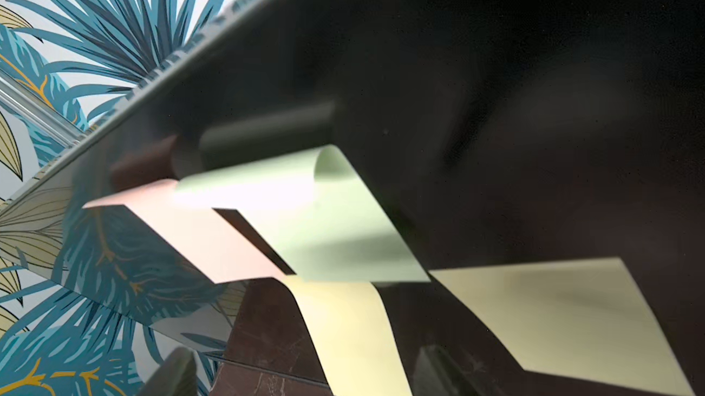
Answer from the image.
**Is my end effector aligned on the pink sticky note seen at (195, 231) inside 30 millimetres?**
no

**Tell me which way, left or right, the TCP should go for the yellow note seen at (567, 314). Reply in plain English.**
I'd say right.

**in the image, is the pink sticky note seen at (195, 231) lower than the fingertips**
No.

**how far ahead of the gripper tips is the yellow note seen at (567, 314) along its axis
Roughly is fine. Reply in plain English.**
Roughly 20 millimetres.

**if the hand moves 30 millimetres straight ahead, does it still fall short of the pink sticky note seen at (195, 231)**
yes

